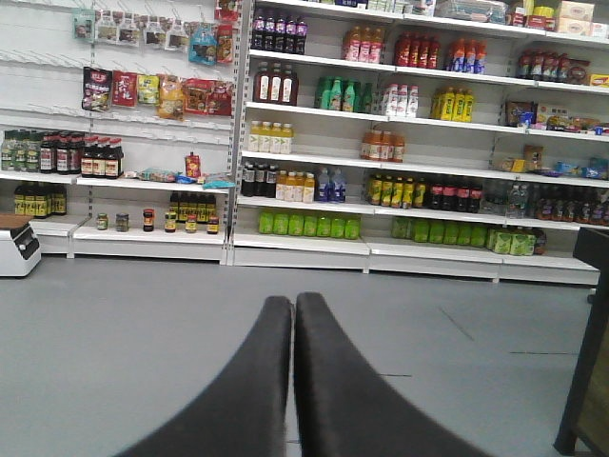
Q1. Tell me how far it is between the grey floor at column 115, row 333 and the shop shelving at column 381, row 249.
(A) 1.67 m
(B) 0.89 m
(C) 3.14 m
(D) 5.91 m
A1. A

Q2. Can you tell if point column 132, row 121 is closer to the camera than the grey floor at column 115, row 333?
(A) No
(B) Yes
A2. A

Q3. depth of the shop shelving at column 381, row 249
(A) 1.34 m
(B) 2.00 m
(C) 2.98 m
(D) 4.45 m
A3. C

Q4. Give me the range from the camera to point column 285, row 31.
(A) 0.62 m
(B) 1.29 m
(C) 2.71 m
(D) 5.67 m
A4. C

